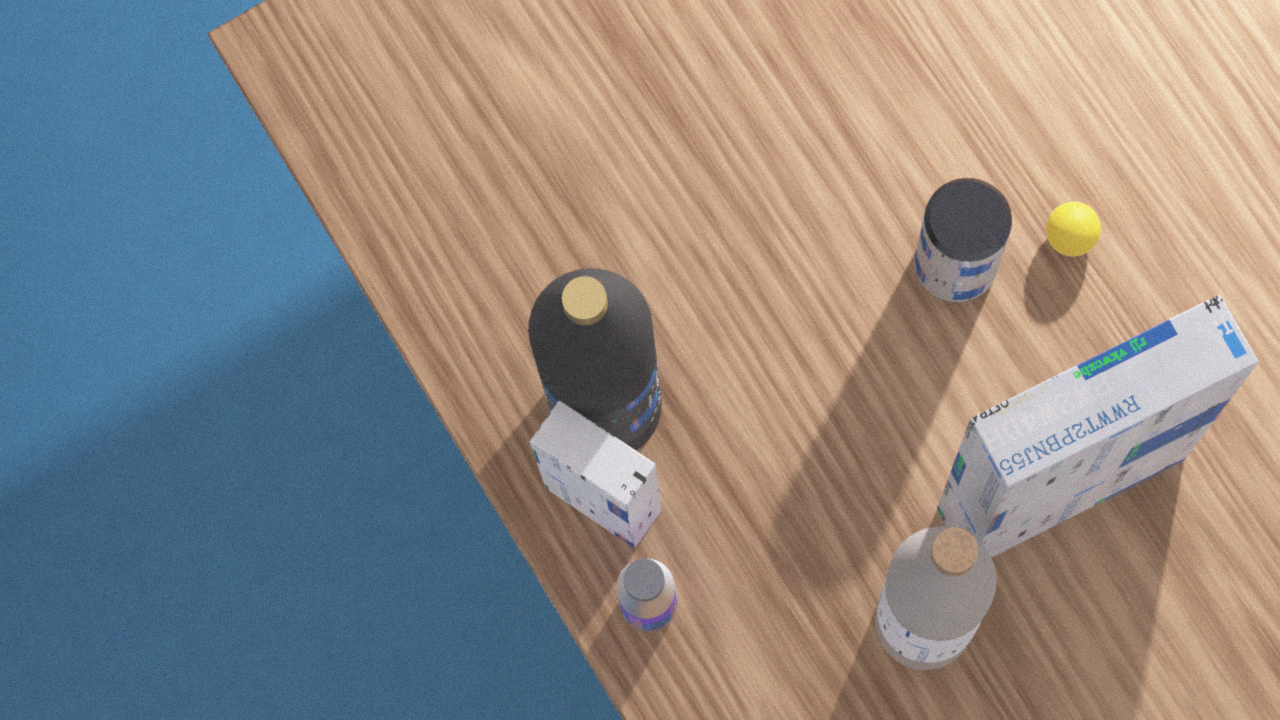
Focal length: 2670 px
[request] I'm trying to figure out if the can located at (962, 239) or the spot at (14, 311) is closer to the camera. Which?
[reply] can located at (962, 239)
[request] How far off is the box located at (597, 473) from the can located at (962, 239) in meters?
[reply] 0.33
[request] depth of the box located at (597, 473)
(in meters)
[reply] 1.92
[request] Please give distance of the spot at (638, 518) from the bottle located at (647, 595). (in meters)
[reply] 0.08
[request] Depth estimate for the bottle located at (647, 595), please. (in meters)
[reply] 1.94
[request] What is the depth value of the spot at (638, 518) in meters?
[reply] 2.00
